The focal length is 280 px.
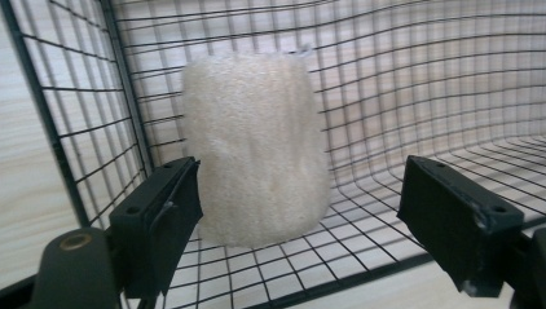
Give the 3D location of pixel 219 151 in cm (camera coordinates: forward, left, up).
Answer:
(11.1, 2.1, 0.1)

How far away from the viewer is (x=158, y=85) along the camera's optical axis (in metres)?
0.151

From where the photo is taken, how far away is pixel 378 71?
18.4 centimetres

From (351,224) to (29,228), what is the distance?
19.3 cm

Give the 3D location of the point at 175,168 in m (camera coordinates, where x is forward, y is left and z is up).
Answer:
(0.086, 0.030, -0.004)

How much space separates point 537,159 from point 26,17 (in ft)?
1.151

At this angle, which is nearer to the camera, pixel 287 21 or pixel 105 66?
pixel 105 66

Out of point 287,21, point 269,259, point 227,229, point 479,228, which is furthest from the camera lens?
point 269,259

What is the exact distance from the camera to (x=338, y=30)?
17.2 centimetres

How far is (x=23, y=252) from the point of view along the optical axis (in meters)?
0.151

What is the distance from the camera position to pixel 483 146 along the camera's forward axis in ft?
0.698

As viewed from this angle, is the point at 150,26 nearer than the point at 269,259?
Yes

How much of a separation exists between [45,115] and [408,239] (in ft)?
0.747

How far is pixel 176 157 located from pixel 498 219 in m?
0.145

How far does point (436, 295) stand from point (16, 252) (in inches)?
11.61

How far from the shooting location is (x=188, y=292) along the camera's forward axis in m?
0.179

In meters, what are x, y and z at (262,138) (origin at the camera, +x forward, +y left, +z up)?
(0.110, 0.004, 0.006)

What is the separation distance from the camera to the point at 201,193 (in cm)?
11.3

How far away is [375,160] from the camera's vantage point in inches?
7.60

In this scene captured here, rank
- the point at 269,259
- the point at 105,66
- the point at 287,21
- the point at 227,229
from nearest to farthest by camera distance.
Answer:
the point at 227,229 < the point at 105,66 < the point at 287,21 < the point at 269,259

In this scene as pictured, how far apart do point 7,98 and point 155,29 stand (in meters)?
0.079

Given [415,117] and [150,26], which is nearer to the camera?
[150,26]

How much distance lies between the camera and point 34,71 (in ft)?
0.226
